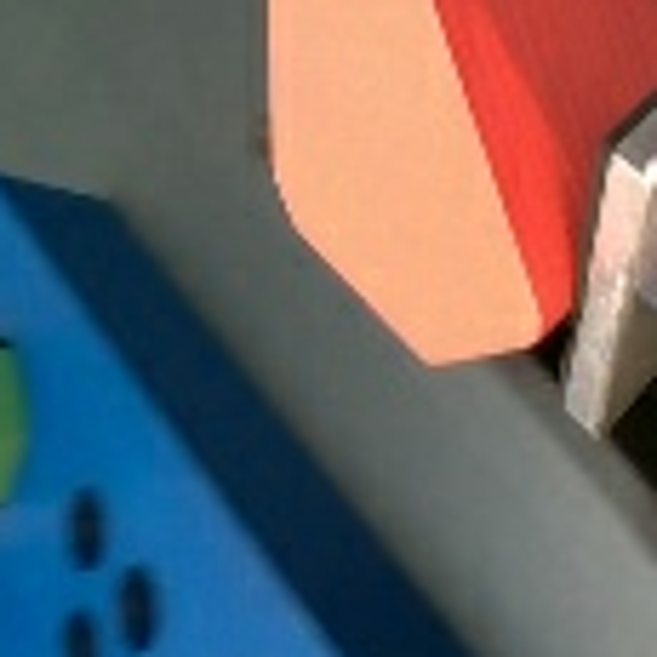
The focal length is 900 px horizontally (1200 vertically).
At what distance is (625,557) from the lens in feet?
0.702

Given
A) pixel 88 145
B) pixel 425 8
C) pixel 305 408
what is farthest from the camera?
pixel 88 145

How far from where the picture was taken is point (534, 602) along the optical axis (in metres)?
0.228

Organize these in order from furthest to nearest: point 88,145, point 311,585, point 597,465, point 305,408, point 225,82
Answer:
point 88,145 > point 225,82 > point 305,408 > point 311,585 > point 597,465

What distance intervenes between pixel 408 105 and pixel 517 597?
13.3 cm

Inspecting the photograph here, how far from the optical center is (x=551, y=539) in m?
0.226

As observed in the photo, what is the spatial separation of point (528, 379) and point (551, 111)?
0.043 metres

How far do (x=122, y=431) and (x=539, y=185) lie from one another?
0.520 ft

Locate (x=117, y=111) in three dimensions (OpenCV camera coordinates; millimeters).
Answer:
(-76, -59, 339)

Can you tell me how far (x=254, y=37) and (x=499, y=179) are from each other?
7.50 inches

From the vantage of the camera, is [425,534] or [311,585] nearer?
[311,585]

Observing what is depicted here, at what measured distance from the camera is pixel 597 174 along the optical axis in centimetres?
11.6

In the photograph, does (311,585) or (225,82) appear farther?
(225,82)

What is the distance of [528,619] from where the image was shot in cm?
22.9

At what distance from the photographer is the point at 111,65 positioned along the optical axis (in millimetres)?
342

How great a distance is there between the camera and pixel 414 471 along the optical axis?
253mm

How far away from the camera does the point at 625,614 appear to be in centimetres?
21.3

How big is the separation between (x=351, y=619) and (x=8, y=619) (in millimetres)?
123

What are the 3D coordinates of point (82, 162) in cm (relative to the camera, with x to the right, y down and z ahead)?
(-9.1, -4.6, 35.0)

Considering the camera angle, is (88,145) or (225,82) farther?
(88,145)

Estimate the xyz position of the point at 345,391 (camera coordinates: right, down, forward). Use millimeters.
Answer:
(6, 14, 269)

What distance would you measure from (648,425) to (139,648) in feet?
0.483

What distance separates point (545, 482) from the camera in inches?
8.98
